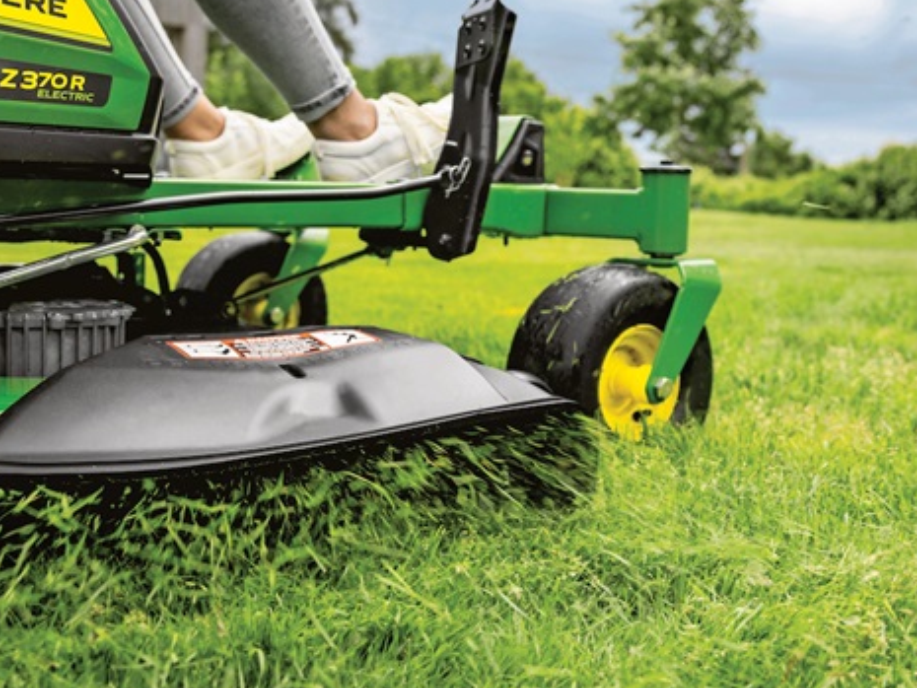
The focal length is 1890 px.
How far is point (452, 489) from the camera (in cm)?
189.9
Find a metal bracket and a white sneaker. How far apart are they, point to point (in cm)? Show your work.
Metal bracket: at (472, 125), depth: about 222.3 cm
White sneaker: at (241, 148), depth: about 220.5 cm
Gap in the image plane: about 27.1 cm
Depth gap = 222.3 - 220.5 = 1.8 cm
Straight-line distance = sqrt(gap in the image plane^2 + depth gap^2) = sqrt(27.1^2 + 1.8^2) = 27.2 cm
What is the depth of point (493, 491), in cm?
194.3
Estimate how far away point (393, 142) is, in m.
2.271
